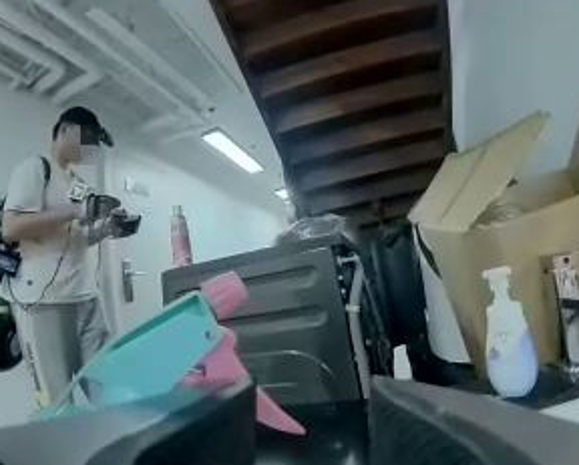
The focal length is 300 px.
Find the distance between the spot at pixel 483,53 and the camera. 1.28 meters
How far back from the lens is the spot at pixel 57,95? 1.68 meters
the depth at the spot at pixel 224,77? 2.15 meters
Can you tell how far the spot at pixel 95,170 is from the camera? 2.05 meters
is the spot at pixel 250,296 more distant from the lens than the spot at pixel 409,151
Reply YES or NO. NO
